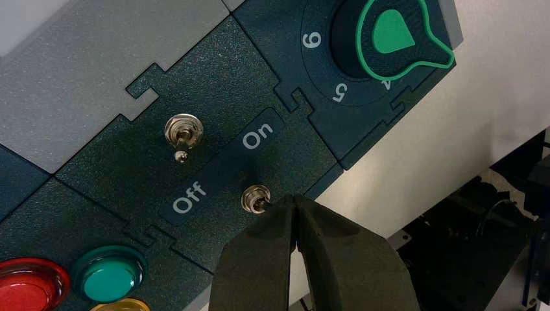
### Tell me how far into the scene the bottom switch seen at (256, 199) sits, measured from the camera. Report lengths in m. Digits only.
0.154

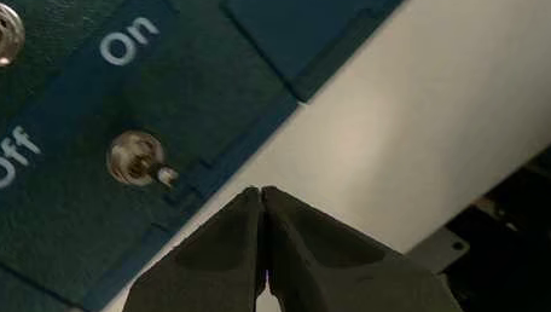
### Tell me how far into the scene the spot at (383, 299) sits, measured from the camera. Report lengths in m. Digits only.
0.082

